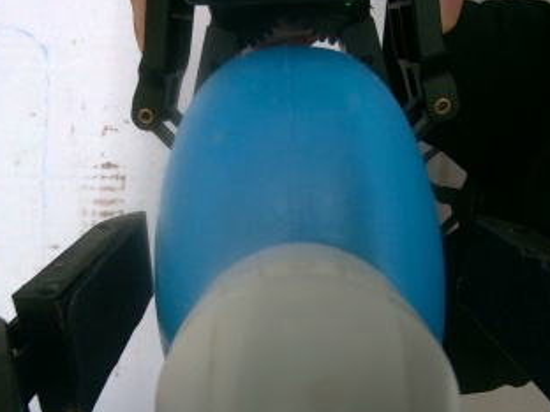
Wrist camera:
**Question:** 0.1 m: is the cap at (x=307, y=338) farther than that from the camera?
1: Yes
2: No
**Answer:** 2

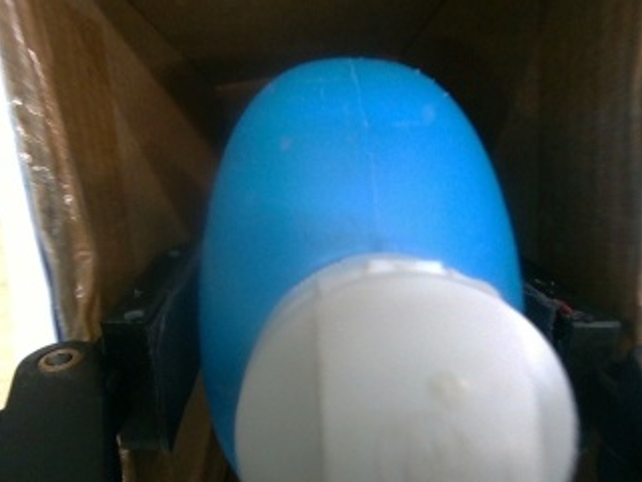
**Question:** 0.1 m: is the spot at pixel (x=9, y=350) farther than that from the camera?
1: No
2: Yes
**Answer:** 2

